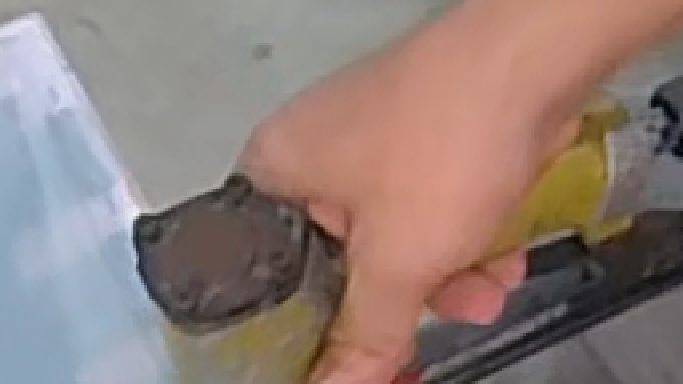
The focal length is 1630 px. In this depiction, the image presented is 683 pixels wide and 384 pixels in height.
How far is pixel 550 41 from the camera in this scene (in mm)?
464

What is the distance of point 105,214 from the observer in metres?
0.669

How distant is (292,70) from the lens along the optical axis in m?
1.235

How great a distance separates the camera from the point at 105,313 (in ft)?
2.134

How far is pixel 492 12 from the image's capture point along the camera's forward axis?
18.52 inches

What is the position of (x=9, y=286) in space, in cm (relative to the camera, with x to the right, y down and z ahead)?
(-13.5, 3.9, 66.0)

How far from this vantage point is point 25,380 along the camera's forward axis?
0.638 m

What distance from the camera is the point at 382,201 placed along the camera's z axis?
1.584 feet

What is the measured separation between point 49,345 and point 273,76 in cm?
60.3

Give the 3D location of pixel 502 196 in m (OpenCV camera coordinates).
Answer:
(0.047, 0.001, 0.477)

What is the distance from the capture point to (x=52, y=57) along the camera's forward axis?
723 millimetres

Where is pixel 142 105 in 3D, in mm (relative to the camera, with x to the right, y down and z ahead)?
(-149, -65, 1215)

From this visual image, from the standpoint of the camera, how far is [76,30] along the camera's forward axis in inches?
51.47

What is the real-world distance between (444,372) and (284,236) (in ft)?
0.411
